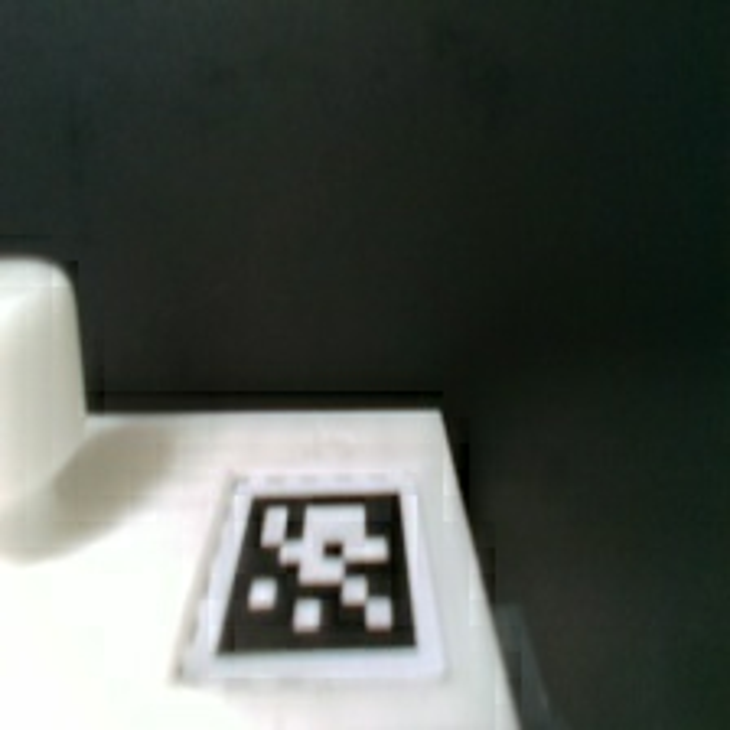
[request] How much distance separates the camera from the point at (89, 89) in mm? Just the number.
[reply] 94
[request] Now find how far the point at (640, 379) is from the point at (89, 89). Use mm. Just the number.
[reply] 110
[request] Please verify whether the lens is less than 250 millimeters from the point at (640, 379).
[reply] Yes.
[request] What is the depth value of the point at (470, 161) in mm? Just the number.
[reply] 97
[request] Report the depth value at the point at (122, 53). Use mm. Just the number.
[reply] 93
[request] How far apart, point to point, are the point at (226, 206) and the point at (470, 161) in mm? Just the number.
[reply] 46
